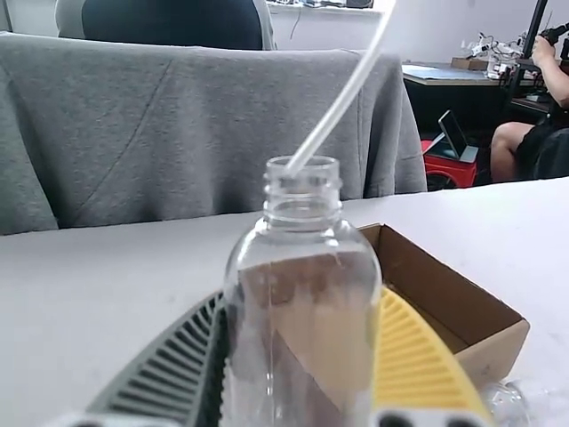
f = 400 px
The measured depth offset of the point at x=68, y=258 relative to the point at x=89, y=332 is eighty-three millimetres.
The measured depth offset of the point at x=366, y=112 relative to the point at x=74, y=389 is two hundred twenty-eight millimetres.
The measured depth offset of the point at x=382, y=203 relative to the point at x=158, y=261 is one hundred thirty-nine millimetres.
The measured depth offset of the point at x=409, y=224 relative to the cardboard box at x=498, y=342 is two hundred twenty-nine millimetres.
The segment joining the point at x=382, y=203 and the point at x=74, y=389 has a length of four hundred one millimetres.
